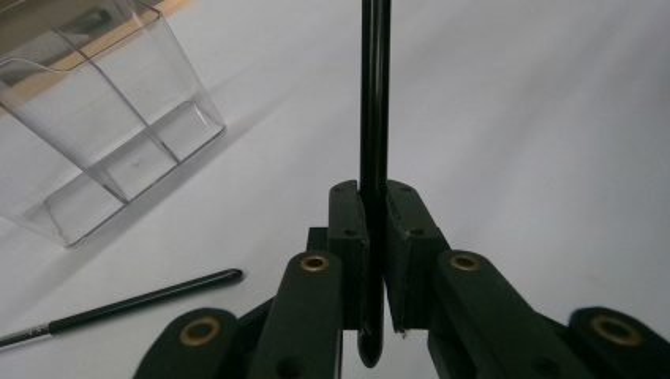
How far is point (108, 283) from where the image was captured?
7.62 inches

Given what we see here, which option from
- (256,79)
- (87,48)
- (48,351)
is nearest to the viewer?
(48,351)

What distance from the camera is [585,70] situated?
8.92 inches

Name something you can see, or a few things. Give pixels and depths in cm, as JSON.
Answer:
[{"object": "makeup brush", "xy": [375, 119], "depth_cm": 8.0}]

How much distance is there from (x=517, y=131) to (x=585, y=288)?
9.7 cm

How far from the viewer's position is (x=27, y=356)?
17.7cm

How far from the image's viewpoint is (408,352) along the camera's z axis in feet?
0.491

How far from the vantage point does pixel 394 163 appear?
20.9 cm

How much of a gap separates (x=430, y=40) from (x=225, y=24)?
201mm

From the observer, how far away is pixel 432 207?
188 millimetres

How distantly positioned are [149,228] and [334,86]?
0.160 m

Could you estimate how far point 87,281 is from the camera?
7.72 inches

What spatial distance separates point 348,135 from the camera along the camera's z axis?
8.99 inches

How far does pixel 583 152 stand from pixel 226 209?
0.688 ft

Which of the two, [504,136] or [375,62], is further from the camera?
[504,136]

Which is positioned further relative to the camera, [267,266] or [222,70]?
[222,70]

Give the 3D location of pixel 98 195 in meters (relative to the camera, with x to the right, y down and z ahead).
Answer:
(-0.142, 0.003, 0.204)

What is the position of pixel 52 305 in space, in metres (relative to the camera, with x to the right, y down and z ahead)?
(-0.159, 0.065, 0.191)
